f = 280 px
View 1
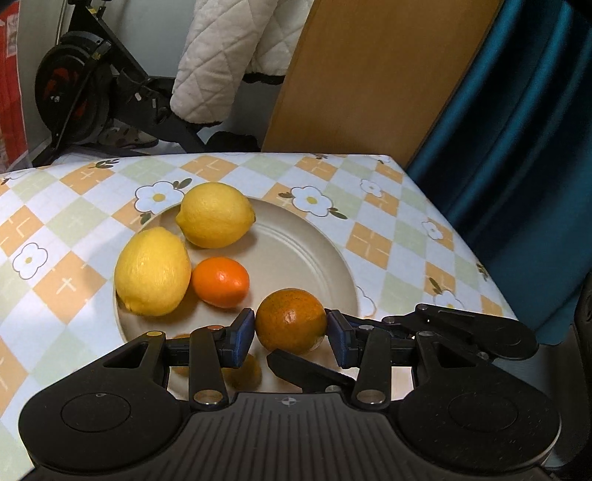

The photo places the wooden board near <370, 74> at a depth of 420 mm.
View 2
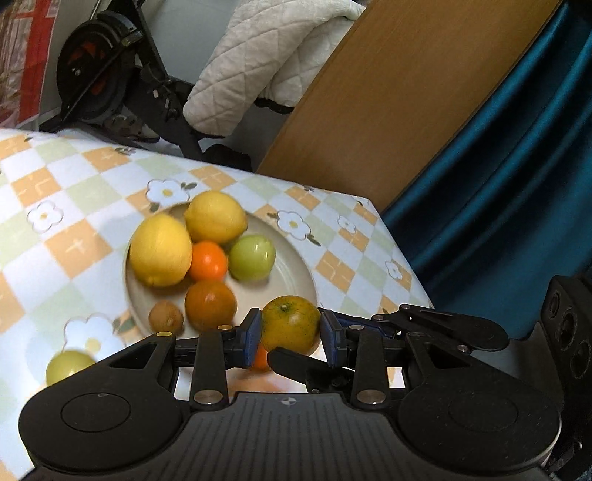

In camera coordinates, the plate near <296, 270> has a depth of 317 mm.
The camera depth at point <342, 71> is 453 mm.
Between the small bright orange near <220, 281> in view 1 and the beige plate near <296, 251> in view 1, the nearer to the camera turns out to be the small bright orange.
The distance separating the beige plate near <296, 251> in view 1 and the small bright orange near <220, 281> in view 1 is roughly 97 mm.
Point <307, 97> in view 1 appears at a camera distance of 473 mm.
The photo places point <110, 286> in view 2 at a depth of 210 mm.
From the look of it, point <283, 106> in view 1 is 493 mm from the camera.
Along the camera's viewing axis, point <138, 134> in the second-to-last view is 1034 mm out.
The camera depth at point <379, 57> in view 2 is 419 mm.
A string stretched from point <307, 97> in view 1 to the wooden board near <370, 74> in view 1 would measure 131 mm.
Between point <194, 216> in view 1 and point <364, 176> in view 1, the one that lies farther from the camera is point <364, 176> in view 1.
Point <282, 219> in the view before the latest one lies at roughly 274 mm from the camera.
